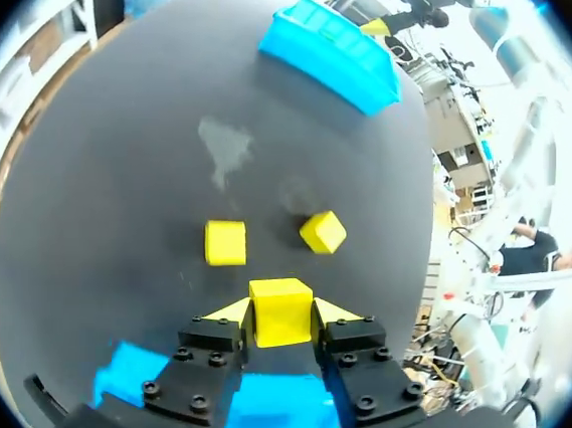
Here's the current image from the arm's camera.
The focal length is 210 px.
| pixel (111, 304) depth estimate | 12.4 cm |
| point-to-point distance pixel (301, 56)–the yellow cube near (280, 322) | 31.9 cm |
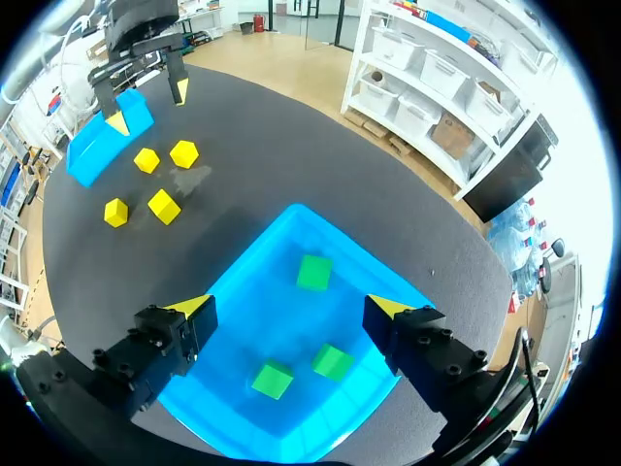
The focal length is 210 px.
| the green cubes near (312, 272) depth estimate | 19.6 cm |
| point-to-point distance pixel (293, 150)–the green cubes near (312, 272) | 18.9 cm |
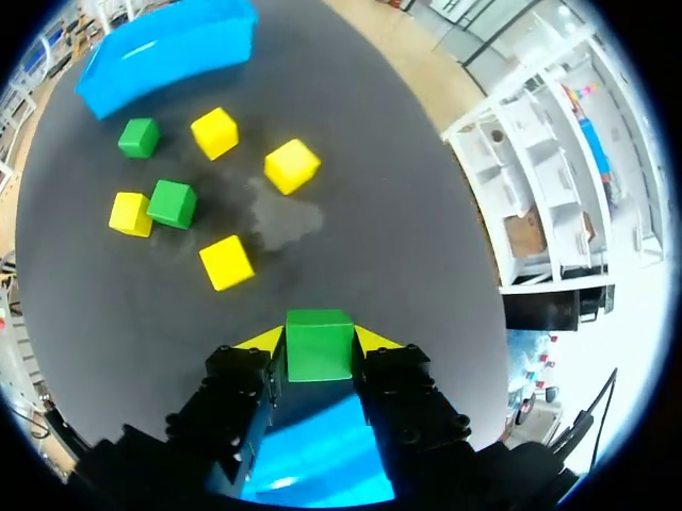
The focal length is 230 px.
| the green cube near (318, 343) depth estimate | 9.4 cm |
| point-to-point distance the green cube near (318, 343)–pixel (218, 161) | 17.6 cm |
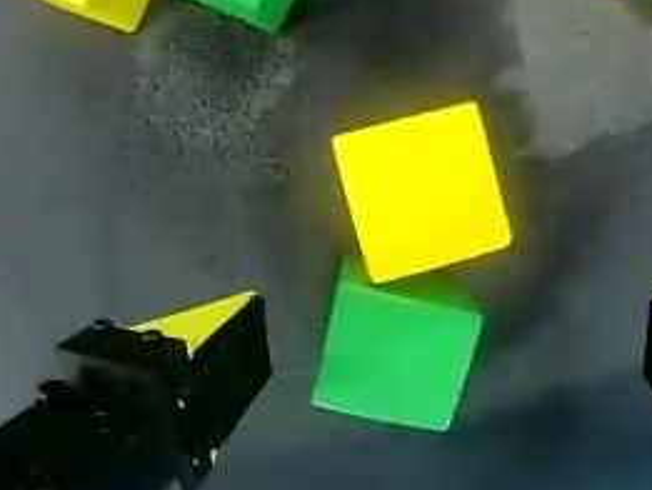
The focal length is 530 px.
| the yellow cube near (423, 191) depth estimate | 9.6 cm |
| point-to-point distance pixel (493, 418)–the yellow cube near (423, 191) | 7.4 cm |
